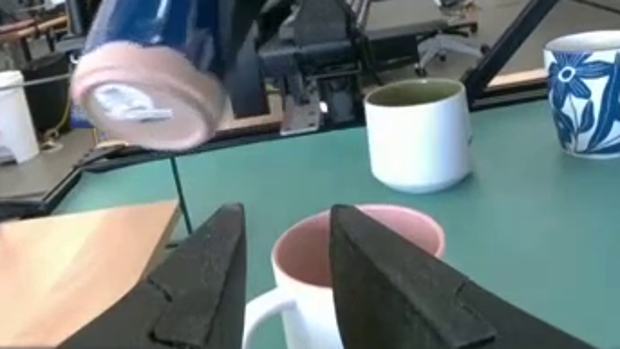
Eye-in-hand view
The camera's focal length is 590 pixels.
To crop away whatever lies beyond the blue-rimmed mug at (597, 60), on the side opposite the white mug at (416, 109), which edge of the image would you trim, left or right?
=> right
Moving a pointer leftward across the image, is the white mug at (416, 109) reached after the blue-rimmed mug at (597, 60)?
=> yes
